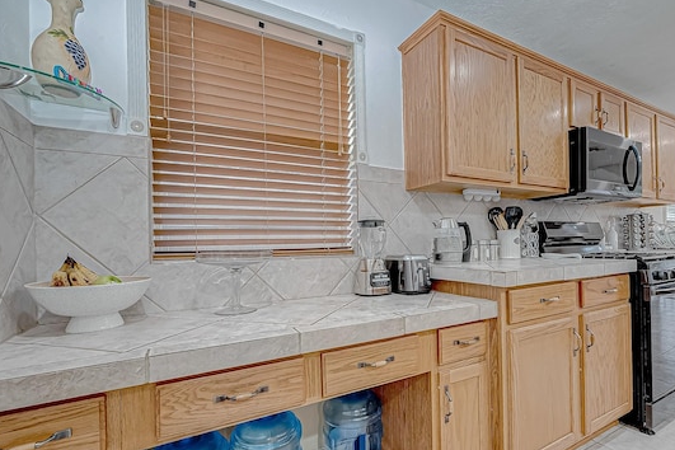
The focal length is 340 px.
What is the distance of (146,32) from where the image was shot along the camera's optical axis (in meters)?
1.43

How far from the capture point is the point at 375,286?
164 centimetres

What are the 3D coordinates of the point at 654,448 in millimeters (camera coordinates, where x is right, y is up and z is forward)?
(1652, -1160, 1709)

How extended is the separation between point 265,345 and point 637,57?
3457 millimetres

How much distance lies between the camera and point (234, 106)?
5.26 ft

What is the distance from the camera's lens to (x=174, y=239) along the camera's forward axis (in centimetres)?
150

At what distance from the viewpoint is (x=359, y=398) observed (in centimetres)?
165

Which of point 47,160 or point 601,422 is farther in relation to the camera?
point 601,422

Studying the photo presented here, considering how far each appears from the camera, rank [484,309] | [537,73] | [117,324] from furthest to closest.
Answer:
[537,73], [484,309], [117,324]

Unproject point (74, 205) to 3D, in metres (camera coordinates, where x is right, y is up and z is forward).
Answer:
(-0.95, 0.07, 1.32)

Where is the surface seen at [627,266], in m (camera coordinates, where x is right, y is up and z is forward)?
(1.66, -0.23, 1.85)

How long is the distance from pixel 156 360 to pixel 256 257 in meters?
0.49

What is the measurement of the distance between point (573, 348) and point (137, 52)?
7.78ft

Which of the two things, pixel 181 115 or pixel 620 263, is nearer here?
pixel 181 115

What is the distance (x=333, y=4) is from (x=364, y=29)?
208 mm

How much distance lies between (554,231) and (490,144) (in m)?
1.16

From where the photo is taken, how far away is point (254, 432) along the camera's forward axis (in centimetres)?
142

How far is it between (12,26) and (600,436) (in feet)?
10.4

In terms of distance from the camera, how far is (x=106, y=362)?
2.80 ft

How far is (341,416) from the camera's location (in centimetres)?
161

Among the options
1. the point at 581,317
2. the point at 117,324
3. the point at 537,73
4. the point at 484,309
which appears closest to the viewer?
the point at 117,324

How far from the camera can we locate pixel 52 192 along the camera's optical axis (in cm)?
129

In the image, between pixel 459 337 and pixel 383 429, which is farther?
pixel 383 429
